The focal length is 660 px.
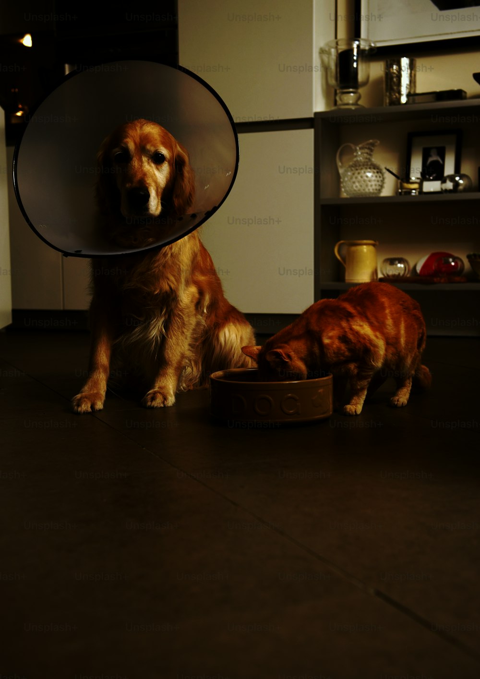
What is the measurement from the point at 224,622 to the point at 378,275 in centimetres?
357

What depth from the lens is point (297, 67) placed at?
3.67m

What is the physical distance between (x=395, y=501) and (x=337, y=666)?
501 millimetres

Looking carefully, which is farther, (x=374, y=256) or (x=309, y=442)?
(x=374, y=256)

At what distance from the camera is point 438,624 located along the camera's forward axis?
2.44 feet

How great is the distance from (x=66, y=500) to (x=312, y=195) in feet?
9.38

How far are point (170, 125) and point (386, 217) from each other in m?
2.51

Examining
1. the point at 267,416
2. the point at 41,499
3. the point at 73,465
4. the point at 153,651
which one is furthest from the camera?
the point at 267,416

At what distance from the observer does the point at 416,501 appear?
1143 mm

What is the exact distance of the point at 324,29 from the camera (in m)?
3.87

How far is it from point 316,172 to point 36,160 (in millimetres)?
2156

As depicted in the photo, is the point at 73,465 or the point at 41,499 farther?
the point at 73,465

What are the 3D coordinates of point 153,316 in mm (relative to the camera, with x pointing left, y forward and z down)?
(266, 2033, -70)

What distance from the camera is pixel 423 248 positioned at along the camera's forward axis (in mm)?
4059

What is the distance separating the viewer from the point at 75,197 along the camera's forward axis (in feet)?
6.41

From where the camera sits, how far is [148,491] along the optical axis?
1226 mm

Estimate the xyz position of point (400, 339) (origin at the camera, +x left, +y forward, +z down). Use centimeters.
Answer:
(-44, 180, 0)

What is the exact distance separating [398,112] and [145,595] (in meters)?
3.43

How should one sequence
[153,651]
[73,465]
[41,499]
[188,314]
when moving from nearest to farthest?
[153,651], [41,499], [73,465], [188,314]

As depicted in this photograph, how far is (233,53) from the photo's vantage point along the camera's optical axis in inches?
148

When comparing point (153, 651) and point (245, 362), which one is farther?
point (245, 362)

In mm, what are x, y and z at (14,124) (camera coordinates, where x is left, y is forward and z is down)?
(1513, 4422, -1447)

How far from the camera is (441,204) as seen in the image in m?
3.98
